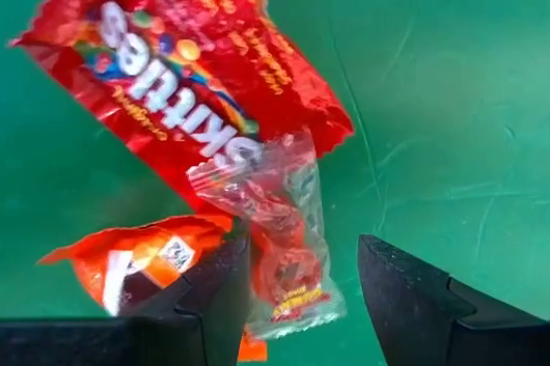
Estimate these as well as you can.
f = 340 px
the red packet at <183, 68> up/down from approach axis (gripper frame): Up 6 centimetres.
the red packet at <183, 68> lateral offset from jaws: Left 3 centimetres.
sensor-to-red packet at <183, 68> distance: 9 centimetres.
